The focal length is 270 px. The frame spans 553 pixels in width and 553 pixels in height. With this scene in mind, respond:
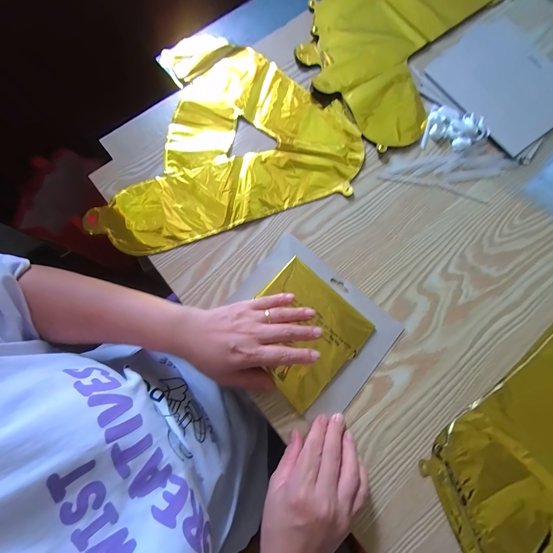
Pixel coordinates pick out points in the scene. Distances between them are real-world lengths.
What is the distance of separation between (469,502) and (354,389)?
0.547 feet

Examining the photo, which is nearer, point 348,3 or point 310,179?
point 310,179

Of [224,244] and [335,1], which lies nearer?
[224,244]

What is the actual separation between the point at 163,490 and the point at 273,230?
29.3 cm

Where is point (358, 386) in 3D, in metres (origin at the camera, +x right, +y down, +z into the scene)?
(0.100, 0.133, 0.326)

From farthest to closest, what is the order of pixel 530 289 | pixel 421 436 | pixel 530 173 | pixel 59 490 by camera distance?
1. pixel 530 173
2. pixel 530 289
3. pixel 421 436
4. pixel 59 490

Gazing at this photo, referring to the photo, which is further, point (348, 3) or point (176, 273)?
point (348, 3)

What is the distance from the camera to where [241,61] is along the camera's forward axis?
0.440 m

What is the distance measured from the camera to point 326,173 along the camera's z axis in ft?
1.289

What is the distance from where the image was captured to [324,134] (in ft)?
1.353

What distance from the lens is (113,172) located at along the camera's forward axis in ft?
1.276

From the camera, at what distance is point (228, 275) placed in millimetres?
357

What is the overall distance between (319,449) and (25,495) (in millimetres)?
232

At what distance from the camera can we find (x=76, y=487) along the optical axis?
0.170 m

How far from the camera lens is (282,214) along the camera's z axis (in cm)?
37.9

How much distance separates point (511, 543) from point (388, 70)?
25.18 inches

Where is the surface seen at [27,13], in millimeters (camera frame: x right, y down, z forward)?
(-396, -417, 428)

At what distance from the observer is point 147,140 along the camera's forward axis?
0.405 metres

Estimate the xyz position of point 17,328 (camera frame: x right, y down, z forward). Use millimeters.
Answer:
(-239, 48, 249)

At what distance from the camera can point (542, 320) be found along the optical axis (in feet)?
1.149

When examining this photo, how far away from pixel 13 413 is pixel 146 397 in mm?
88

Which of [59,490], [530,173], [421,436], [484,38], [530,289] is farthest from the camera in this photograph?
[484,38]

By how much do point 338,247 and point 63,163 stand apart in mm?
872
